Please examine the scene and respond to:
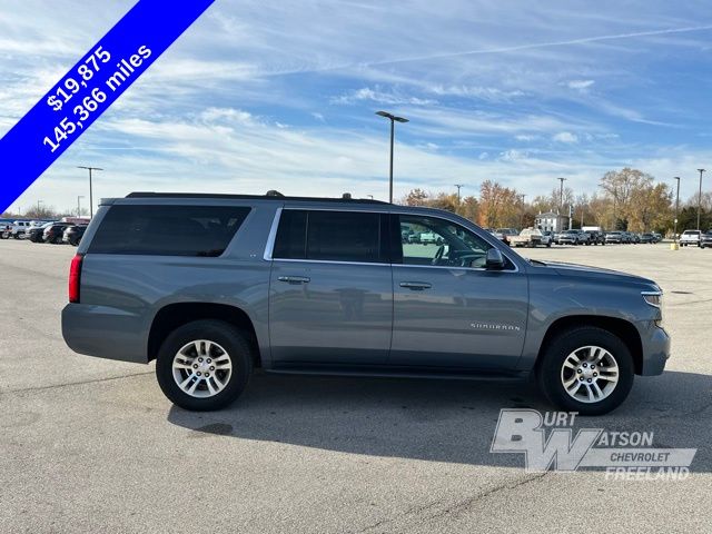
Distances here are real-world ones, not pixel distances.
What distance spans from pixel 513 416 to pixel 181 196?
3603mm

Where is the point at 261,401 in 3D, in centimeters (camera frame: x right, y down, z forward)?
(-89, 127, 541)

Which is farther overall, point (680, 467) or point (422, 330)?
point (422, 330)

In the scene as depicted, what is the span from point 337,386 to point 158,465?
7.39 ft

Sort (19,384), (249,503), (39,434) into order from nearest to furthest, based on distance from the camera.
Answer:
(249,503) < (39,434) < (19,384)

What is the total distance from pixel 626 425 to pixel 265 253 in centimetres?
347

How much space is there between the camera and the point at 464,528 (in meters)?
3.22

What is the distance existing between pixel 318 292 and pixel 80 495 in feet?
7.58

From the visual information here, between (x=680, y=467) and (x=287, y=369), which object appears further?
(x=287, y=369)

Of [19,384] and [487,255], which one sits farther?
[19,384]

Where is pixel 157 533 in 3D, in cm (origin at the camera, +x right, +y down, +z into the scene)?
(-109, 146, 312)

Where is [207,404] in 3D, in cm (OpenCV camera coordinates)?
(-132, 122, 505)

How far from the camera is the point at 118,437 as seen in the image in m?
4.49

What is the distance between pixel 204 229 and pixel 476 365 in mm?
2729

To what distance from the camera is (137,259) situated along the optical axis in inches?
198

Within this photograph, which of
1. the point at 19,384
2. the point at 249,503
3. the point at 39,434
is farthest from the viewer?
the point at 19,384

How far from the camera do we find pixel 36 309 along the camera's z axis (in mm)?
10633

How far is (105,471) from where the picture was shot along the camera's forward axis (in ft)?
12.8

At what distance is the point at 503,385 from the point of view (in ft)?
20.2

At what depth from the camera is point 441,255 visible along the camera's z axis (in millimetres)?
5156

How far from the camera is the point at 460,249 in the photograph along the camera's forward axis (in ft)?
16.9

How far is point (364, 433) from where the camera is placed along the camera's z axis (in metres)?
4.64

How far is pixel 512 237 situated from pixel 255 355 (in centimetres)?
4891
